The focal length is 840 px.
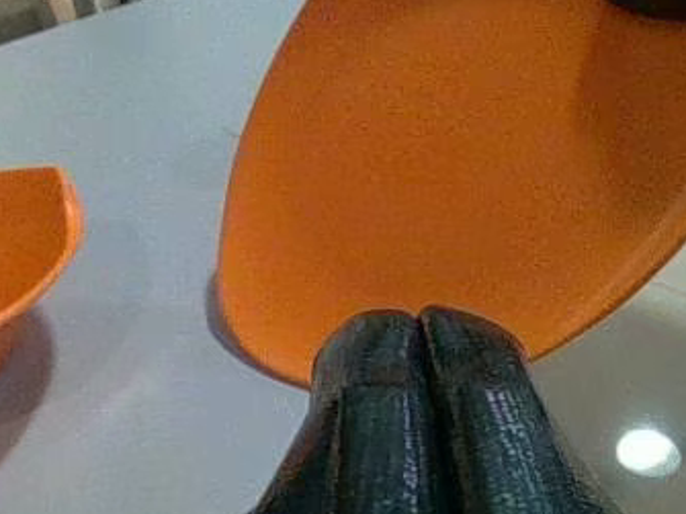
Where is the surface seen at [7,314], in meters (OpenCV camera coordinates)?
(-0.124, 0.021, 0.310)

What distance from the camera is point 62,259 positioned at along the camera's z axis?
33.5cm

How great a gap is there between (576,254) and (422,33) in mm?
133

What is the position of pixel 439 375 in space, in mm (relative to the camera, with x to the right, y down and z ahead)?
(9, 11, 78)

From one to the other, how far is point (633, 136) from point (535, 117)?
46 millimetres

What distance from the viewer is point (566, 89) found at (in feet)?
1.099

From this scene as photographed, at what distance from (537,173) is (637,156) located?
0.042 meters

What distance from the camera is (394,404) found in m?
0.071

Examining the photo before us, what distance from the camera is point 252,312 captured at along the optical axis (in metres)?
0.375

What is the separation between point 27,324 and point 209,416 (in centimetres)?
12.7

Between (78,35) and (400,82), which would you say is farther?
(78,35)

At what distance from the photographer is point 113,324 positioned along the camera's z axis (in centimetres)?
39.3

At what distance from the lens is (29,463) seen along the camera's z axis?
32.0 centimetres

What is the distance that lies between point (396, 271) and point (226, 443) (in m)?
0.102

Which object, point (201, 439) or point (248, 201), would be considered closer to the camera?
point (201, 439)

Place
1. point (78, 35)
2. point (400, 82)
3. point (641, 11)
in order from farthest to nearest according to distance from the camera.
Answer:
point (78, 35)
point (400, 82)
point (641, 11)

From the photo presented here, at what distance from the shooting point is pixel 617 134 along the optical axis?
12.39 inches

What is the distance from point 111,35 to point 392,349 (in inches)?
33.20

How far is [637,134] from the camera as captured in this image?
0.308 meters

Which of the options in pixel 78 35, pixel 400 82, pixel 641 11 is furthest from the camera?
pixel 78 35

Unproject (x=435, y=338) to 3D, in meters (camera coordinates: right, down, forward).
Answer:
(0.010, 0.008, 0.085)

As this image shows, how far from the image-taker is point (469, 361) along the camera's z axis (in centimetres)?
7.9
